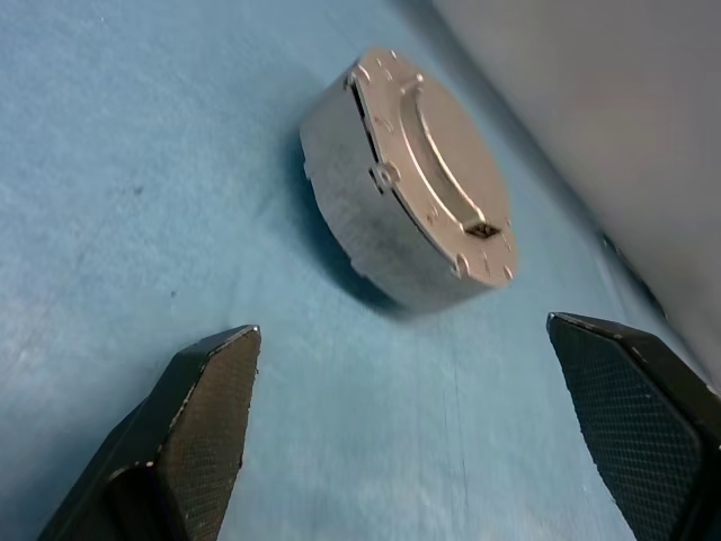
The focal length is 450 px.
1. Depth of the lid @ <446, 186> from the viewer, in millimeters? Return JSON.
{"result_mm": 145}
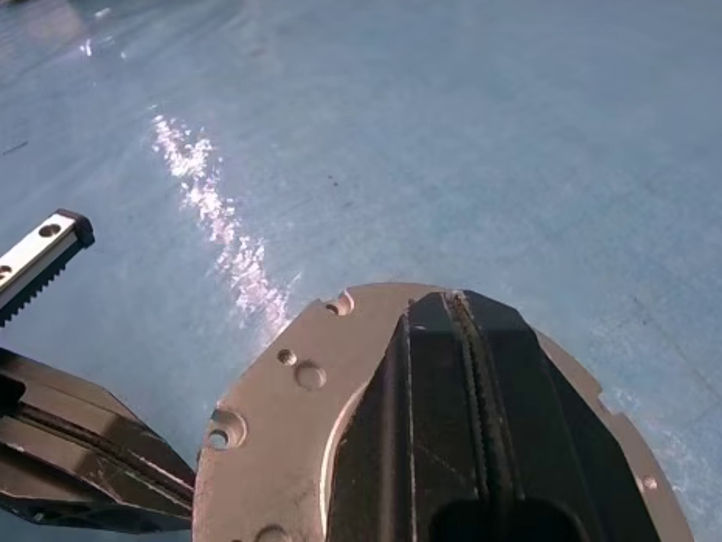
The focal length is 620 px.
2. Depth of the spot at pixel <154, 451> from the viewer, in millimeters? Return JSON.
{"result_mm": 157}
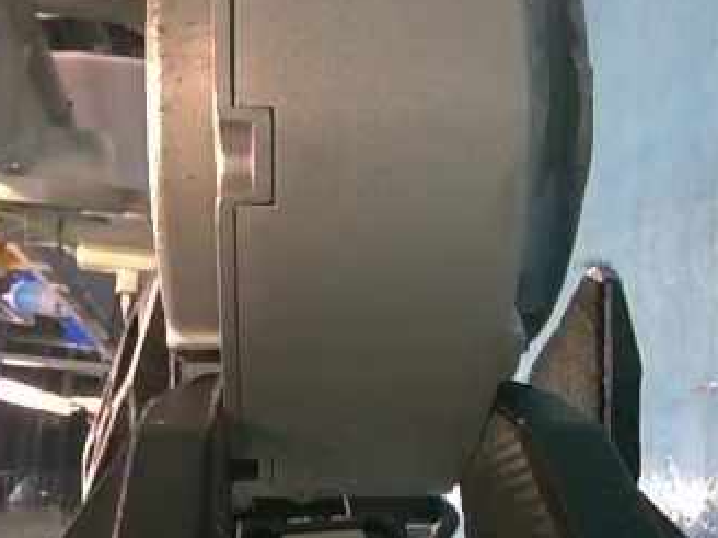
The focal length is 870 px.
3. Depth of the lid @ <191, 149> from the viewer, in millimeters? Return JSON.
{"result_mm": 82}
